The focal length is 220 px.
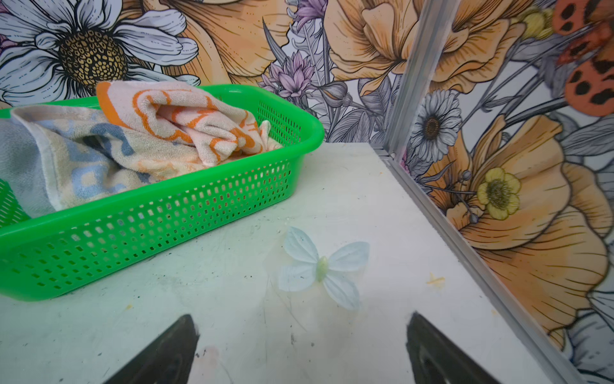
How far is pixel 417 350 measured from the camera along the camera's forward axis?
3.18 inches

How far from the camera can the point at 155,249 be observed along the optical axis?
22.5 cm

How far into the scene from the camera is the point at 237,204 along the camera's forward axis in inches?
9.81

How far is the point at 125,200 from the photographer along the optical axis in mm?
161

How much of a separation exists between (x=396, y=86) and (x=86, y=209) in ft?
1.660

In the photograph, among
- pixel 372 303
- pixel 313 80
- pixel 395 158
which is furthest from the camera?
pixel 395 158

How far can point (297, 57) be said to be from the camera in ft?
1.277

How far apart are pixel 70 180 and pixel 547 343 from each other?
1.584ft

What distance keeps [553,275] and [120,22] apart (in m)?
0.656

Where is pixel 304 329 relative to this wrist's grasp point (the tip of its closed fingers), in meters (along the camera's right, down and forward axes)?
(0.004, 0.054, 0.097)

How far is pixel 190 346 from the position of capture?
85mm

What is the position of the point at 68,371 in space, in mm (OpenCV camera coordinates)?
(-177, 119, 162)

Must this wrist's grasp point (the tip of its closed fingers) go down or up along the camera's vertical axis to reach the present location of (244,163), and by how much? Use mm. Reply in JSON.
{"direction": "up", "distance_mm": 86}

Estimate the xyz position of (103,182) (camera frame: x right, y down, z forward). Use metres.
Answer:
(-0.196, -0.020, 0.213)

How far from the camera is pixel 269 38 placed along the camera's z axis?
1.203ft

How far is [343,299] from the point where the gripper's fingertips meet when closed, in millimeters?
132

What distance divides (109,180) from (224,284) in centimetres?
15.6

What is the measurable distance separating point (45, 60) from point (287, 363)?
55.3 cm

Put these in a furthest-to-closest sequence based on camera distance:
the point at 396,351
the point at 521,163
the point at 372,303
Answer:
the point at 521,163 > the point at 372,303 > the point at 396,351

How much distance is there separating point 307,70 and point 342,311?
0.386 m

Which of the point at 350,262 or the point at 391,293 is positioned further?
the point at 350,262

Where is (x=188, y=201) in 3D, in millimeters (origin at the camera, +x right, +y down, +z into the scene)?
(-110, -1, 209)

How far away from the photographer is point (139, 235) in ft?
0.664

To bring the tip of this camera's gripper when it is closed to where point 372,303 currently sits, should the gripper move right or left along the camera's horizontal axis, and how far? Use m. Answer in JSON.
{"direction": "right", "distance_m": 0.071}

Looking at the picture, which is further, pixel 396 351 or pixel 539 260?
pixel 539 260

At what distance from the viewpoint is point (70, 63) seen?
1.162 ft

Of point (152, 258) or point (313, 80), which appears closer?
point (152, 258)
